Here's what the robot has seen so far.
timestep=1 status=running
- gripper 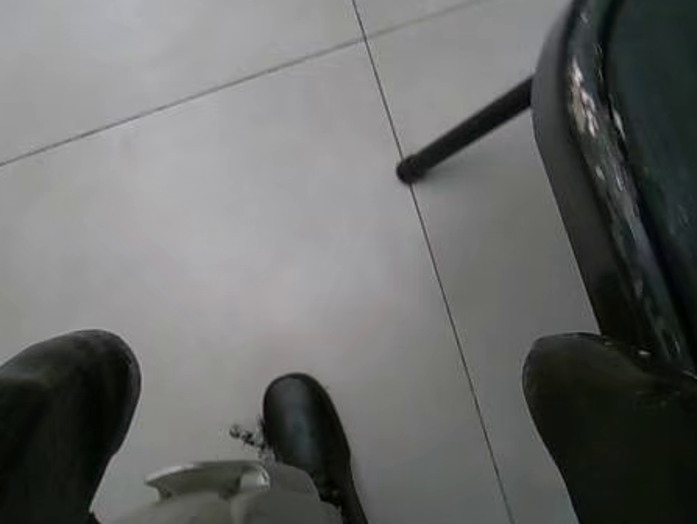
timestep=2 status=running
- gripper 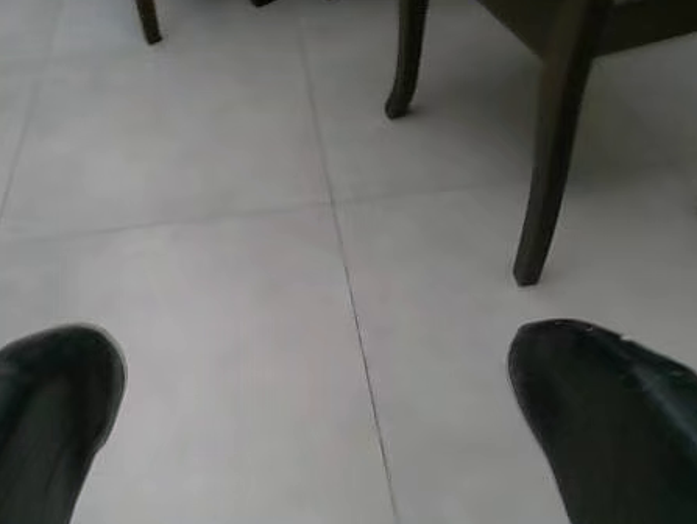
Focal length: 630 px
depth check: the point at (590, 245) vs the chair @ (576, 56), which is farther the point at (590, 245)
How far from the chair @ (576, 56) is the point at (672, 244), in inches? 15.7 inches
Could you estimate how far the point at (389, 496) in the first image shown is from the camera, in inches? 24.2 inches
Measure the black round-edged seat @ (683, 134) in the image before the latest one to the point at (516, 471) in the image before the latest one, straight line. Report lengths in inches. 18.5 inches
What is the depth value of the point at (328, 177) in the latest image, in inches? 40.8 inches
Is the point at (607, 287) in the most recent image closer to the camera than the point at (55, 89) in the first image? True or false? false
